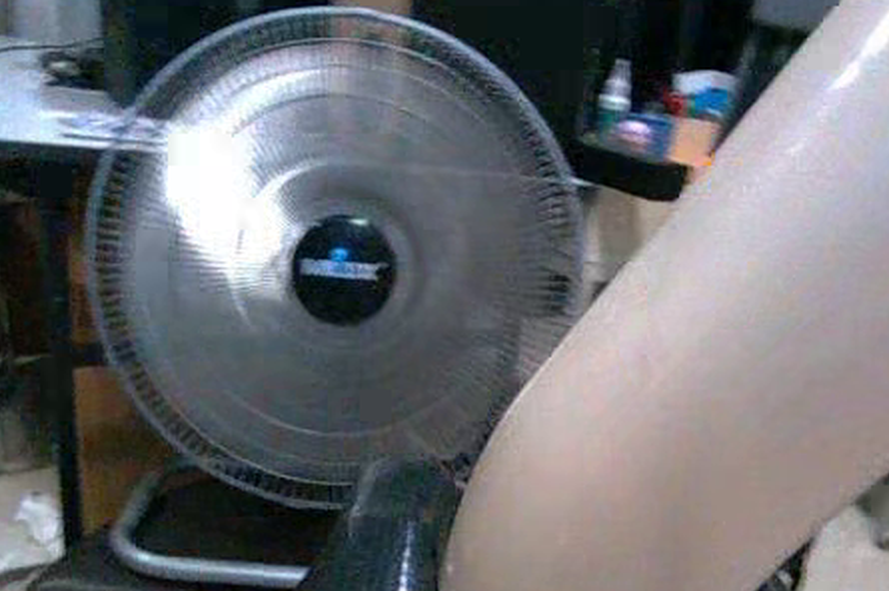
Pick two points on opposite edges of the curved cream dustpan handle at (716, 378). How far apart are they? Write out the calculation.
Physical size ~ 2.5 cm
Edges: (608, 291), (857, 491)
Size in pixels = sqrt((857 - 608)**2 + (491 - 291)**2) = 319 px
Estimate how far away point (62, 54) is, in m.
1.168
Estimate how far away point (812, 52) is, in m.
0.059
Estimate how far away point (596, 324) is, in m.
0.062
